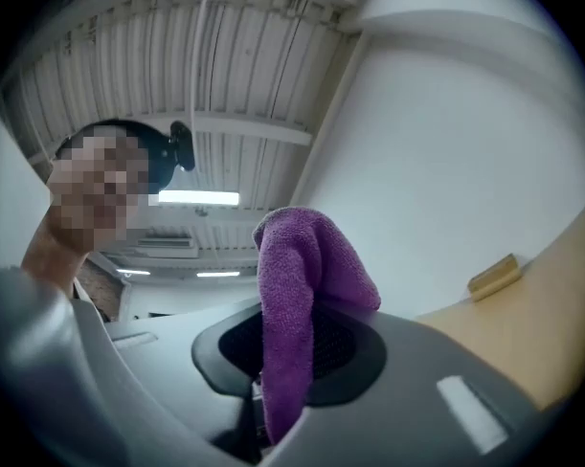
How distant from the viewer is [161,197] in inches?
51.40

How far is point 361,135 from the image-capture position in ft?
3.035

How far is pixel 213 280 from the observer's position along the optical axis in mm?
3764

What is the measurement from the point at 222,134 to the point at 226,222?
1.386m

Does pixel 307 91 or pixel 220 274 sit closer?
pixel 307 91

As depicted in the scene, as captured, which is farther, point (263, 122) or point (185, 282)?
point (185, 282)

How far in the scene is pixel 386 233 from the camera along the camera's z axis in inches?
33.17

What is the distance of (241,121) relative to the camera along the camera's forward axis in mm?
1111

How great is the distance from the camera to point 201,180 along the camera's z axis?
6.002 feet

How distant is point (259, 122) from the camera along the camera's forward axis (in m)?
1.173

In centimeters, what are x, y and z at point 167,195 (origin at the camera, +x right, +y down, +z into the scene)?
(-143.0, -40.9, 130.9)

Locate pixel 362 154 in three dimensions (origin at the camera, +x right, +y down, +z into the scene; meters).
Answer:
(0.539, -0.600, 0.955)

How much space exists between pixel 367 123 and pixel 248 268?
4412 millimetres

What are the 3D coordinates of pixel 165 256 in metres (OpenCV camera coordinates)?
(-3.168, 0.634, 2.922)

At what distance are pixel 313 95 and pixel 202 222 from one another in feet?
7.820

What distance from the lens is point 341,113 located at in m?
1.081

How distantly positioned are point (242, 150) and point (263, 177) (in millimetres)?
522

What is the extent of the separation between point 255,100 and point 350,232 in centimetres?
162.8

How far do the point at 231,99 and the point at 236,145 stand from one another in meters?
0.566

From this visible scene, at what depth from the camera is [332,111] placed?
1.084 meters

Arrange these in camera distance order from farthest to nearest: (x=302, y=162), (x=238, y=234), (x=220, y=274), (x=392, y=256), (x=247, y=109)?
(x=220, y=274) > (x=238, y=234) > (x=302, y=162) > (x=247, y=109) > (x=392, y=256)

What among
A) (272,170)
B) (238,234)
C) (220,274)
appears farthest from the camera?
(220,274)
